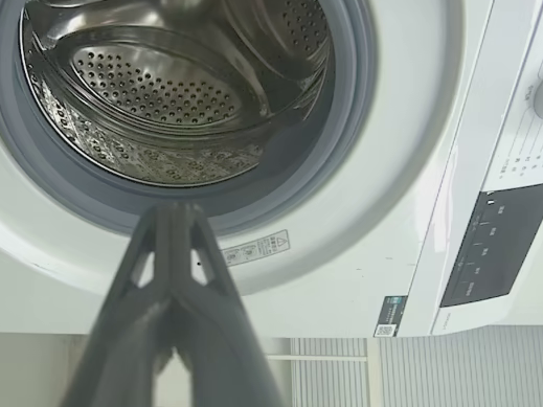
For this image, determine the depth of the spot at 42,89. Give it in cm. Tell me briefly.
In this image, the depth of the spot at 42,89 is roughly 45.8cm.

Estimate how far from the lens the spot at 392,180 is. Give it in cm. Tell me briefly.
In camera coordinates, the spot at 392,180 has a depth of 51.4cm.

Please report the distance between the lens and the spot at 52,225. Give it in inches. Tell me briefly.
In camera coordinates, the spot at 52,225 has a depth of 20.3in.

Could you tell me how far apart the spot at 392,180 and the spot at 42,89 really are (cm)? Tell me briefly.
From the spot at 392,180 to the spot at 42,89 it is 34.6cm.

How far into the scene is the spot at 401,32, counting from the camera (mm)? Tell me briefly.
From where the picture was taken, the spot at 401,32 is about 432mm away.

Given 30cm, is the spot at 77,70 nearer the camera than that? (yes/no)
No.

